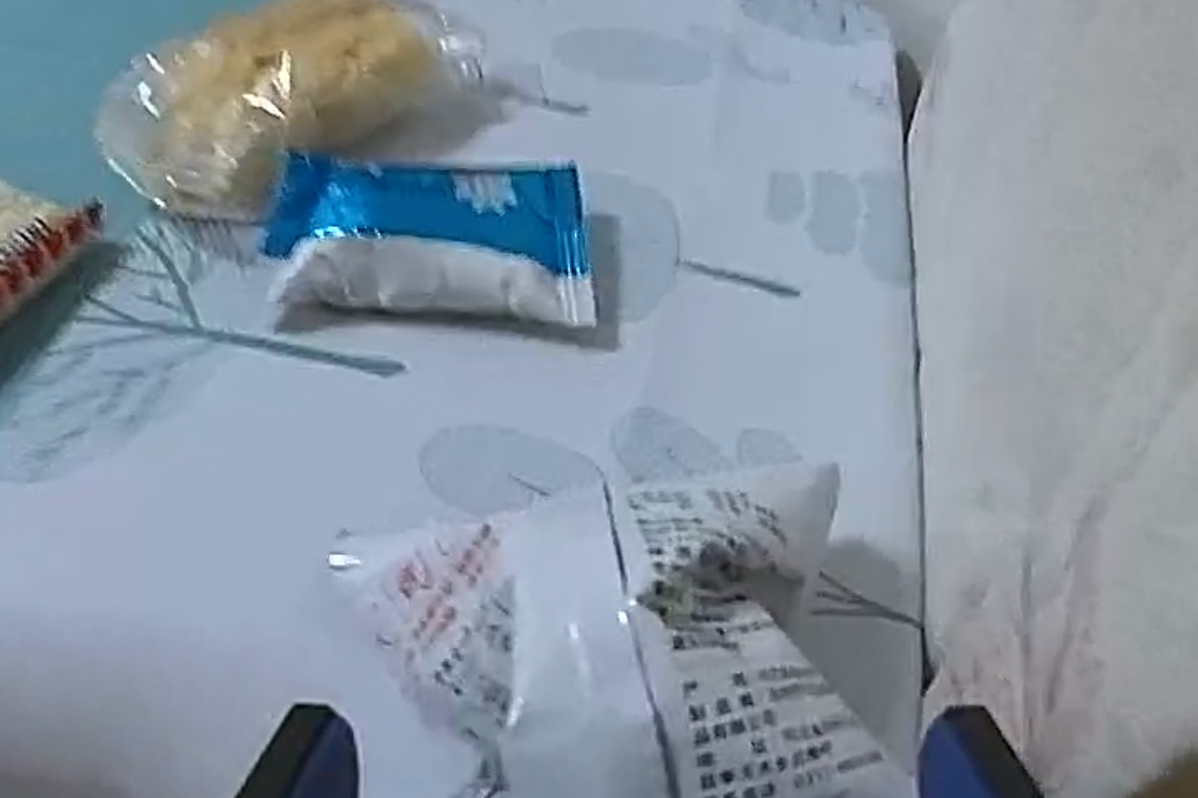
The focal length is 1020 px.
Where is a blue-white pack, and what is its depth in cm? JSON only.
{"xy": [369, 234], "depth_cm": 22.6}
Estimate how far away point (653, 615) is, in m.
0.13
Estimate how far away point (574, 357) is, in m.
0.24
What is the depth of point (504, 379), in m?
0.23
